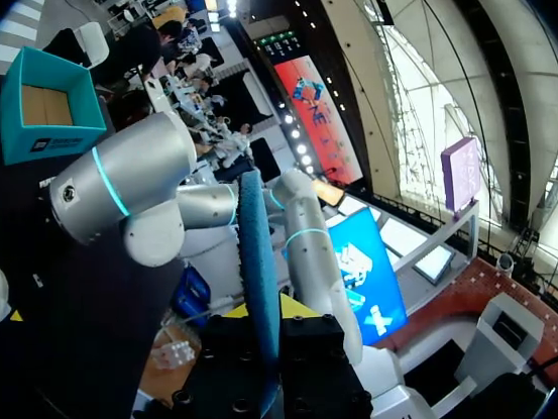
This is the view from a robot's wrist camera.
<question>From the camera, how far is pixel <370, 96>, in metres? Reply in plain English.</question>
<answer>In this image, the depth of pixel <370, 96> is roughly 4.846 m.</answer>
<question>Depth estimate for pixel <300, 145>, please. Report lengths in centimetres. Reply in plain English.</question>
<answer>Along the camera's viewing axis, pixel <300, 145> is 650.3 cm out.</answer>
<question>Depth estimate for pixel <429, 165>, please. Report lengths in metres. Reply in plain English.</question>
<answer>The camera sees pixel <429, 165> at a depth of 4.614 m.</answer>
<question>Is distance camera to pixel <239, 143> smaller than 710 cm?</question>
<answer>yes</answer>
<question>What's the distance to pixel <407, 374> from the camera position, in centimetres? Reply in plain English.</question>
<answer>The camera sees pixel <407, 374> at a depth of 122.9 cm.</answer>
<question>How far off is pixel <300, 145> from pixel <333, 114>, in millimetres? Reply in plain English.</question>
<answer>The real-world distance between pixel <333, 114> and pixel <300, 145> is approximately 1477 mm.</answer>
